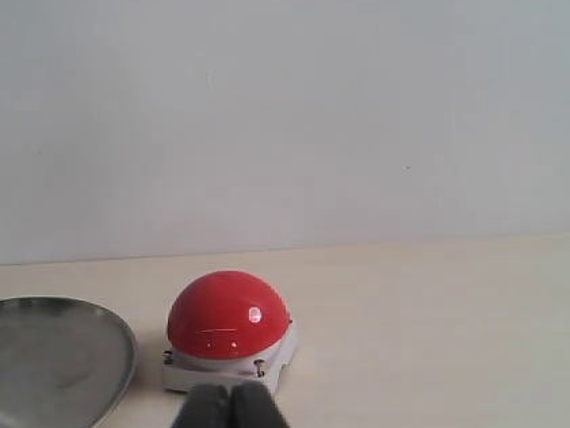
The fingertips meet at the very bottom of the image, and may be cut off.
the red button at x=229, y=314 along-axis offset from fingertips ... 31.8cm
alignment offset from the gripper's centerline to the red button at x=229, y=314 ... 0.6cm right, 13.5cm down
